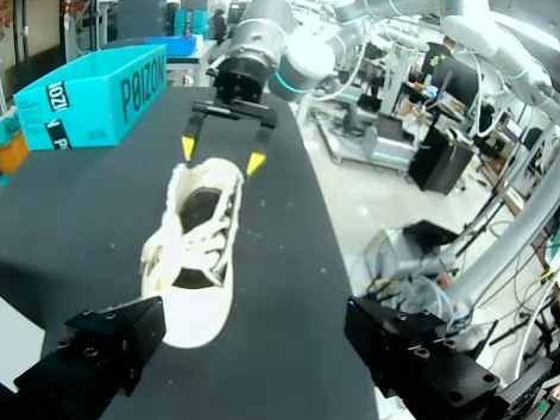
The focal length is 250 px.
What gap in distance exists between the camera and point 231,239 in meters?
0.265

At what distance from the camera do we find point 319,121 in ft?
8.254

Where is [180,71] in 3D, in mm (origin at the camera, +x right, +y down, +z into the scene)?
(-606, -877, 1322)

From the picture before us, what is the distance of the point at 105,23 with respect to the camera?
4.267ft

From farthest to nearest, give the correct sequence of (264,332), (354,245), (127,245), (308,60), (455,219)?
(455,219)
(354,245)
(308,60)
(127,245)
(264,332)

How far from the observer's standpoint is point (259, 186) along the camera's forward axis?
0.429m

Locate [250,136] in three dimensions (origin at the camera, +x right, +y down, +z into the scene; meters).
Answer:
(-0.066, -0.169, 0.555)

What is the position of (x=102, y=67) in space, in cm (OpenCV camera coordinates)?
(-57.6, -48.9, 58.5)

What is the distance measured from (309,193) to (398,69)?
232.7 centimetres

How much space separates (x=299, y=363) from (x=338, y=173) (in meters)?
1.835

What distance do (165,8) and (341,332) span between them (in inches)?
95.08

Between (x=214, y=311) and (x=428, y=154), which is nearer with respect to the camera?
(x=214, y=311)

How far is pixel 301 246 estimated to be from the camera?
355 millimetres

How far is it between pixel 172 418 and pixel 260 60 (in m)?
0.485

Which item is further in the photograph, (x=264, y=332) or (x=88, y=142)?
(x=88, y=142)

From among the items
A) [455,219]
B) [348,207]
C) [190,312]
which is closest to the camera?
[190,312]

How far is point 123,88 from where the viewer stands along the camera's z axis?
40.3 centimetres

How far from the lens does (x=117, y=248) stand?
27.4 cm

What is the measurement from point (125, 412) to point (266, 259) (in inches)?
9.97

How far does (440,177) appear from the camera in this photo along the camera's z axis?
205.0 cm

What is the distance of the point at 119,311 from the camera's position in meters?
0.075

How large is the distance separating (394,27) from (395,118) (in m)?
0.864
